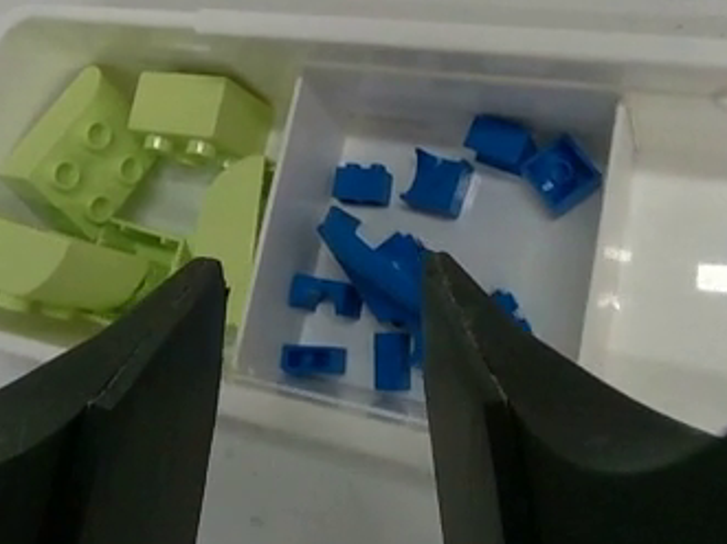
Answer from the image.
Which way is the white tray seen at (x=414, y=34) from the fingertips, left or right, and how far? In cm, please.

right: 2.1 centimetres

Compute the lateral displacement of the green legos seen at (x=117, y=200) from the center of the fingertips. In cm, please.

left: 6.8 centimetres

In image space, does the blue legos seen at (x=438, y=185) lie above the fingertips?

yes

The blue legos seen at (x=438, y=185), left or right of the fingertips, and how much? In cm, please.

right: 3.0 centimetres

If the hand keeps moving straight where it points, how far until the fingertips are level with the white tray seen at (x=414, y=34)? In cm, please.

7.5 centimetres

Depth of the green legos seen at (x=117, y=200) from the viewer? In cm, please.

27.4 centimetres

